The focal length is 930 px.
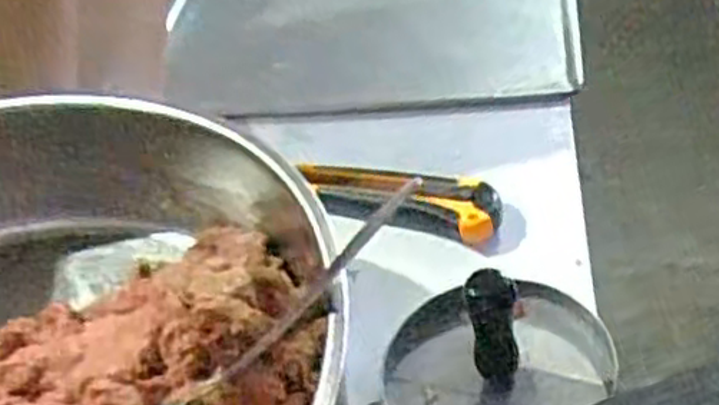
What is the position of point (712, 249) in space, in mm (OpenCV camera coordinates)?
(557, 76, 1429)

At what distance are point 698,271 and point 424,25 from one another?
2.897ft

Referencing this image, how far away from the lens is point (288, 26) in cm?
74.3

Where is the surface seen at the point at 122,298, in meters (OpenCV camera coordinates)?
(-0.117, 0.047, 0.486)

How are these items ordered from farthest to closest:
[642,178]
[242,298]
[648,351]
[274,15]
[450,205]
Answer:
[642,178] → [648,351] → [274,15] → [450,205] → [242,298]

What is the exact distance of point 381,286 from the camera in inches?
19.45

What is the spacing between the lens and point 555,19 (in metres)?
0.69

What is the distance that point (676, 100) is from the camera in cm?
181.9

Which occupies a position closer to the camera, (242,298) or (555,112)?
(242,298)

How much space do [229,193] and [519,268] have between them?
0.531 ft

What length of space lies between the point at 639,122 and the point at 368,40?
1.17 meters

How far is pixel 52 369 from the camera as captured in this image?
42.3 centimetres

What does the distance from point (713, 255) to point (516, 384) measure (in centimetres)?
108.9

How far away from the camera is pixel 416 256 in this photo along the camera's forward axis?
20.32 inches

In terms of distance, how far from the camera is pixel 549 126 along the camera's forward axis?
0.61 m

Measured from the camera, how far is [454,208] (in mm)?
524

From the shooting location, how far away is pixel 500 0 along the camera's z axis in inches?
28.42

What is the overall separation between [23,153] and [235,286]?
195 mm

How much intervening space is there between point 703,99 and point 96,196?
1.50 meters

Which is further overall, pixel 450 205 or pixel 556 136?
pixel 556 136

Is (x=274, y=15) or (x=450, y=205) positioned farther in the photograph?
(x=274, y=15)

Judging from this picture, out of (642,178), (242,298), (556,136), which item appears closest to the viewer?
(242,298)

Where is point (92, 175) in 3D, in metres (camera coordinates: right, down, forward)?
(-0.151, -0.016, 0.551)
